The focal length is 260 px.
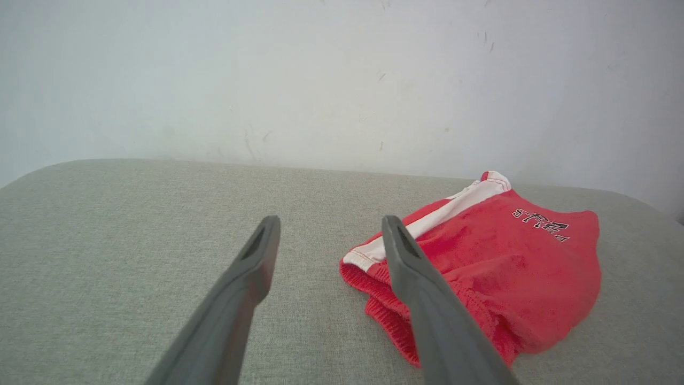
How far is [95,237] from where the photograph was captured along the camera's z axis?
0.238m

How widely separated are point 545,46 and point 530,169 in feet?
0.890

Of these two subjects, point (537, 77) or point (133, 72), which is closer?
point (133, 72)

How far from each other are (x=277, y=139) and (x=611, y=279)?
1.699ft

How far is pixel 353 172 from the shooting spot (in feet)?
1.366

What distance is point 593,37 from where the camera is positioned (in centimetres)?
44.9

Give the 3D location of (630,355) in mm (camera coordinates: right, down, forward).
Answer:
(234, 137, 197)

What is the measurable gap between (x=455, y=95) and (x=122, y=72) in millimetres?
584

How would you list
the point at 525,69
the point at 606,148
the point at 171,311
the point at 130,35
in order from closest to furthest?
the point at 171,311 → the point at 130,35 → the point at 525,69 → the point at 606,148

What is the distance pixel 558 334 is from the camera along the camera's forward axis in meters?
0.181

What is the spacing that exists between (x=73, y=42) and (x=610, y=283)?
2.582ft

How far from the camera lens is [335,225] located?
0.285 metres

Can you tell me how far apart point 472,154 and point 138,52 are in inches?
25.56

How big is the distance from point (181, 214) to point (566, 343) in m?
0.364

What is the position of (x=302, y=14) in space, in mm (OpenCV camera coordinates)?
(-59, -264, 405)

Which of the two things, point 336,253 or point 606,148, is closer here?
point 336,253

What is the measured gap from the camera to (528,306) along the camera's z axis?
184mm

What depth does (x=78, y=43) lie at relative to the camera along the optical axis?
397 mm

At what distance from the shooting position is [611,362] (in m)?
0.191

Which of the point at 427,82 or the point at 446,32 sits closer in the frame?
the point at 446,32

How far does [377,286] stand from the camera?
19.4cm

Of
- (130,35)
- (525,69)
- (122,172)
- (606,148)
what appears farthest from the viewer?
(606,148)

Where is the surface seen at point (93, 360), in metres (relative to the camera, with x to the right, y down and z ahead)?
(-0.154, 0.109, 0.156)
